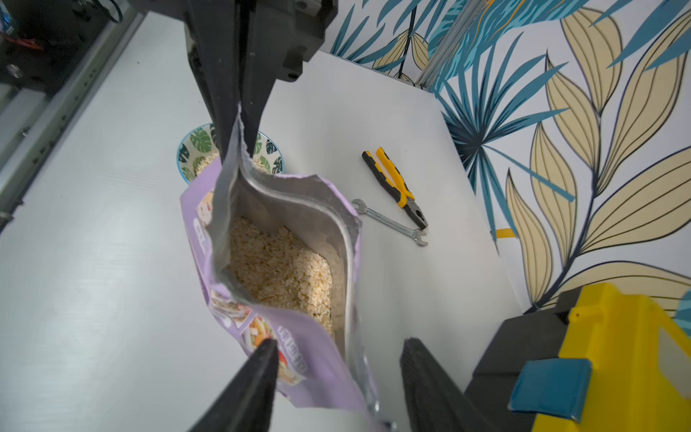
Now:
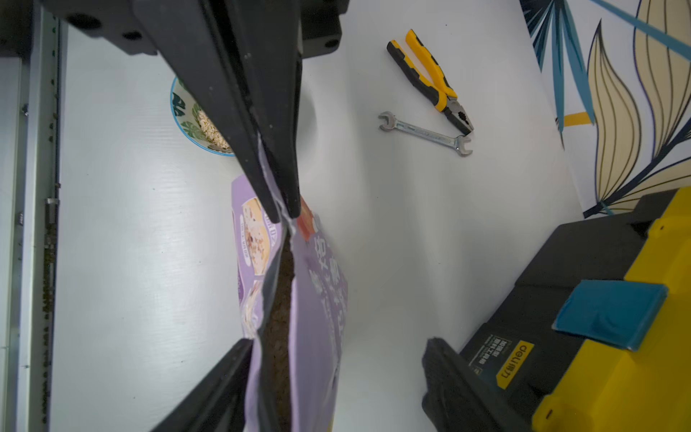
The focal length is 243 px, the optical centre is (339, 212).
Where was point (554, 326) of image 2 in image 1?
[510, 407]
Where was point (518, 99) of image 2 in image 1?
[460, 211]
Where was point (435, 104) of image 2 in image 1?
[398, 201]
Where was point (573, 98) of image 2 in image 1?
[500, 217]
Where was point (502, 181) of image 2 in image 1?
[453, 273]
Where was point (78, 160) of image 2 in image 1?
[57, 182]
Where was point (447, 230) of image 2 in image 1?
[408, 310]
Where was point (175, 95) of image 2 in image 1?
[184, 146]
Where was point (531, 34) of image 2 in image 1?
[466, 169]
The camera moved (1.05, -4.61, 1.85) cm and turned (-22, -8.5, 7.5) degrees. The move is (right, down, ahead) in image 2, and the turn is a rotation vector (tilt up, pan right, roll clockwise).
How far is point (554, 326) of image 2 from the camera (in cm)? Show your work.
Match in image 1: (510, 407)
Lens distortion: small, but non-square pixels can throw off triangulation
Depth ≈ 23.0 cm
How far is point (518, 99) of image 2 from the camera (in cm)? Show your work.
Match in image 1: (460, 211)
Lens distortion: small, but non-square pixels can throw off triangulation
Depth ≈ 41.3 cm
